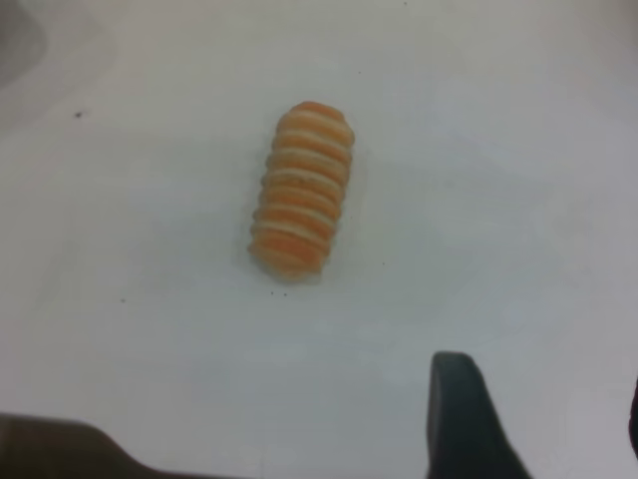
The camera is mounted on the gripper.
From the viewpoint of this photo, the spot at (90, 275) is 45 cm away.
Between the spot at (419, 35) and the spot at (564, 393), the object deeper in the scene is the spot at (419, 35).
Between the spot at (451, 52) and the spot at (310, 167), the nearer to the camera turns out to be the spot at (310, 167).
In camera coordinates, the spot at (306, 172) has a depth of 44 cm.
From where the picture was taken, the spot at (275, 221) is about 43 cm away.
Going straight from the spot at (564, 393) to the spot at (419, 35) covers 34 cm.
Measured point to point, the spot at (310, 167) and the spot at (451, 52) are 21 cm apart.
